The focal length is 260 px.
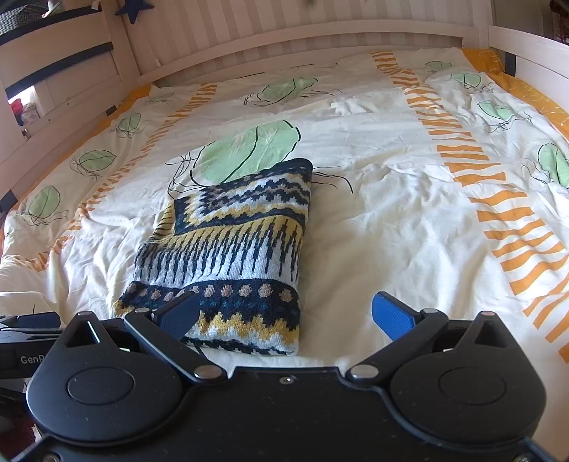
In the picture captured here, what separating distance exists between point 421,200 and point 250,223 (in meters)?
0.215

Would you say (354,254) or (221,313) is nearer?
(221,313)

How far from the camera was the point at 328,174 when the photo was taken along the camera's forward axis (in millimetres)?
391

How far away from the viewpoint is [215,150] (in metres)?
0.569

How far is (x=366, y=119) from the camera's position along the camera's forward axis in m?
0.524

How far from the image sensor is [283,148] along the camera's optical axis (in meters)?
0.514

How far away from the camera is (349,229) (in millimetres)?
293

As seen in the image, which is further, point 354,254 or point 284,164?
point 284,164

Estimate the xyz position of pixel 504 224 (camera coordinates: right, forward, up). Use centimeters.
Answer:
(26.8, 24.8, 1.0)

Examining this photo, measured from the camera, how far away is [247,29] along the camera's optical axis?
1020 mm

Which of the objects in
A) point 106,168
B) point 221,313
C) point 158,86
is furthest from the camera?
point 158,86

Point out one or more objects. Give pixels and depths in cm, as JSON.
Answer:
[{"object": "sweater", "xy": [234, 263], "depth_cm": 23.2}]

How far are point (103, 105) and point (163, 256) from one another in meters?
1.282

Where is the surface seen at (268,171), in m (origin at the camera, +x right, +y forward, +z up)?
(-0.029, 0.380, 0.089)

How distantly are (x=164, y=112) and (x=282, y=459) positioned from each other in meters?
1.172

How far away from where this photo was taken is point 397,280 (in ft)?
0.767

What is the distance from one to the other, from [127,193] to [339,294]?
0.543 m

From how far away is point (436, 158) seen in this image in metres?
0.373
